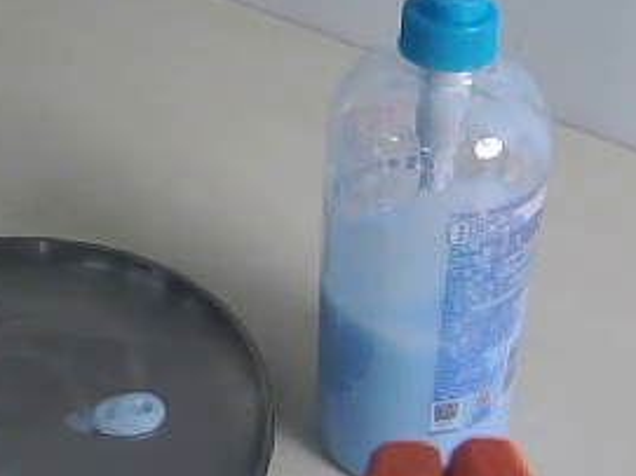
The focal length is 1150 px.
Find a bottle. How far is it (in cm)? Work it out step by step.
Pixel: (442, 134)
Edges: (326, 166), (546, 172)
Size in the image = sqrt((546 - 326)^2 + (172 - 166)^2) = 220 px
Real size: about 8.3 cm
Distance = focal length * real size / size in the image = 1150 * 8.3 / 220 = 43.4 cm
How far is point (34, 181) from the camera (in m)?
0.656
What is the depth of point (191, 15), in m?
0.823
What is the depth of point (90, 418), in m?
0.518
